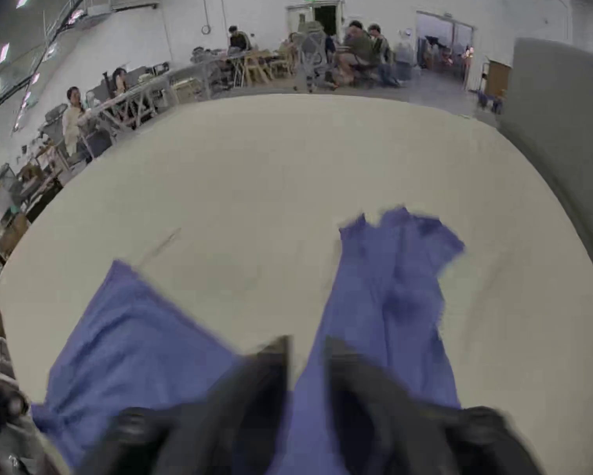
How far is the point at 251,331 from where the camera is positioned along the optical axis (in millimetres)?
238

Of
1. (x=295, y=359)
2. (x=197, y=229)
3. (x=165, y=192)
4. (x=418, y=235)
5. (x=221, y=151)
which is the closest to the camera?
(x=295, y=359)

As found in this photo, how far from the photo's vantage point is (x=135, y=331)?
0.24 metres

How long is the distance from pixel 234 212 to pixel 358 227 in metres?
0.21

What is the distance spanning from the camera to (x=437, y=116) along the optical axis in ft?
2.39

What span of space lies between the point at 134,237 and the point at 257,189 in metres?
0.27

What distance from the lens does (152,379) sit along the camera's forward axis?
0.20 metres

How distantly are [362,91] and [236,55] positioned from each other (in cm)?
270.4

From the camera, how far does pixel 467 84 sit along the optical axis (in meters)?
4.02

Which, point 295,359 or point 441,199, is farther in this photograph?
point 441,199

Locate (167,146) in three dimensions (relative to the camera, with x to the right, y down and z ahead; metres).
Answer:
(-0.475, -0.333, 0.686)

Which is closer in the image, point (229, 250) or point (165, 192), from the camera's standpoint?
point (229, 250)

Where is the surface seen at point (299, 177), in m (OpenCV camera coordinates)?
(0.005, -0.122, 0.440)

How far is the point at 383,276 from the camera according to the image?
10.01 inches

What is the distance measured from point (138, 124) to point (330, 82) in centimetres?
320.4

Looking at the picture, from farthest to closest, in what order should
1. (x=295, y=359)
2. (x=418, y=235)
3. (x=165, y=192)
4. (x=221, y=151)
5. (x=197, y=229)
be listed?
1. (x=221, y=151)
2. (x=165, y=192)
3. (x=197, y=229)
4. (x=418, y=235)
5. (x=295, y=359)

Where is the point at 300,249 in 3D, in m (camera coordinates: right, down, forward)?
(0.005, 0.017, 0.314)

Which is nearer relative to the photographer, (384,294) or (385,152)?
(384,294)

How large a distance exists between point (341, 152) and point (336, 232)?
0.26m

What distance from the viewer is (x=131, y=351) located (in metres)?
0.22

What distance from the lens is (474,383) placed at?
0.16m

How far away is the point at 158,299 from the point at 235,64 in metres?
5.18

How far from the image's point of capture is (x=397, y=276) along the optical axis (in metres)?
0.25
